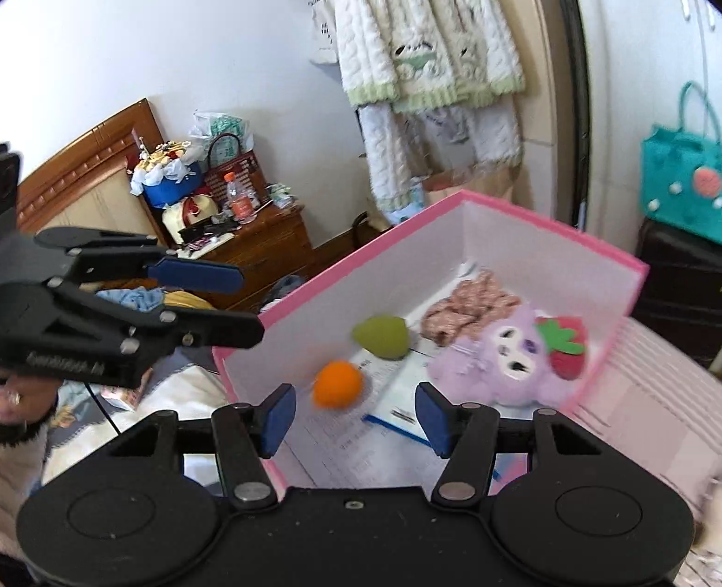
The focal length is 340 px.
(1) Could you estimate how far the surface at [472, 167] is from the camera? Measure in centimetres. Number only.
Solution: 114.2
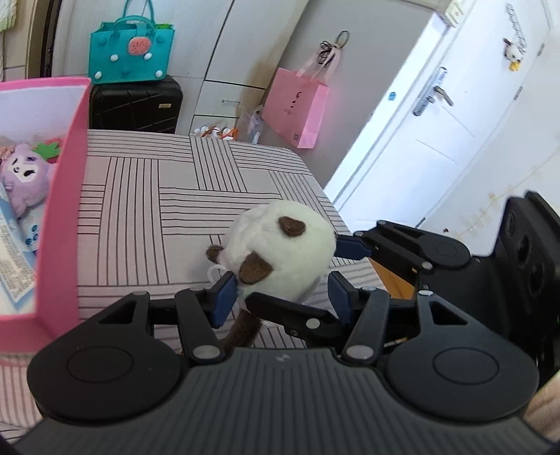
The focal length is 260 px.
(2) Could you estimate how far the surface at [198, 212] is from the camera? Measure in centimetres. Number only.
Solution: 30.8
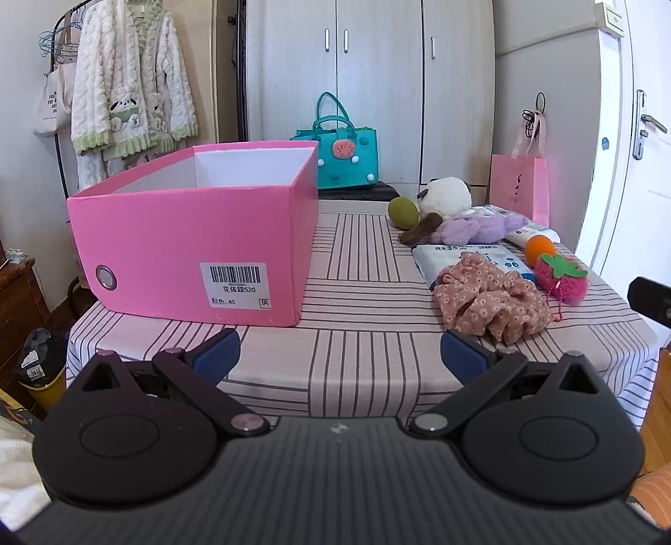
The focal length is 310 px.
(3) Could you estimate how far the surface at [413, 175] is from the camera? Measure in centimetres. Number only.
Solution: 127.8
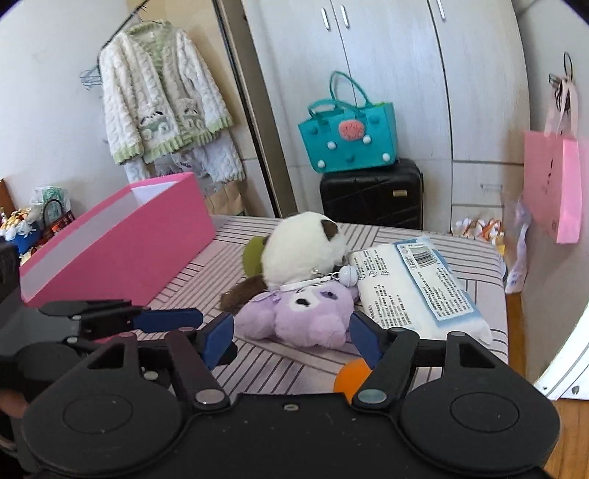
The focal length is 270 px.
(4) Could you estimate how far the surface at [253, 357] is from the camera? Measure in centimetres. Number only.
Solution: 22.3
